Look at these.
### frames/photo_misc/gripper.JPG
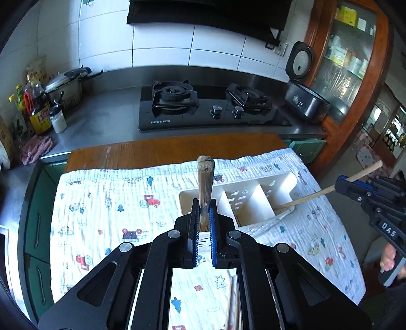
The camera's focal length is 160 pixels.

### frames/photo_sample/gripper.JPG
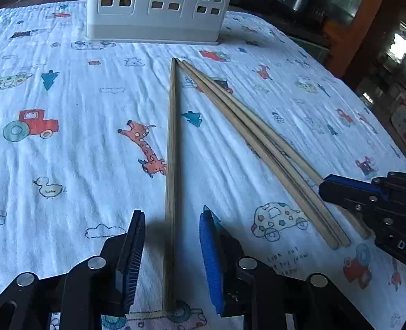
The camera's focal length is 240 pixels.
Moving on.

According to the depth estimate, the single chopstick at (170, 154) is 16.3 cm from the camera.
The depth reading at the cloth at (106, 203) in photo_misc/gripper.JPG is 29.2 cm.
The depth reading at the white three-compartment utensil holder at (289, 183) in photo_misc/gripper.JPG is 24.5 cm.
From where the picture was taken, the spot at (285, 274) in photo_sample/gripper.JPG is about 13.4 cm away.
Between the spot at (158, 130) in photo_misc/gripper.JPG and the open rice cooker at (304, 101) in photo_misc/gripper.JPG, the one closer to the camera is the spot at (158, 130) in photo_misc/gripper.JPG.
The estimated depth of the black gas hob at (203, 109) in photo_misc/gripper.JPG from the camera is 66.6 cm.
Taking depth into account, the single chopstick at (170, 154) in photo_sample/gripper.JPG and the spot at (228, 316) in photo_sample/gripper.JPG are 11.5 cm apart.
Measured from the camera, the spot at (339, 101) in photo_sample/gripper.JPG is 34.1 cm away.
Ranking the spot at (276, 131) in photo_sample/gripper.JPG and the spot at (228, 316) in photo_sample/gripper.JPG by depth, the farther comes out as the spot at (276, 131) in photo_sample/gripper.JPG.
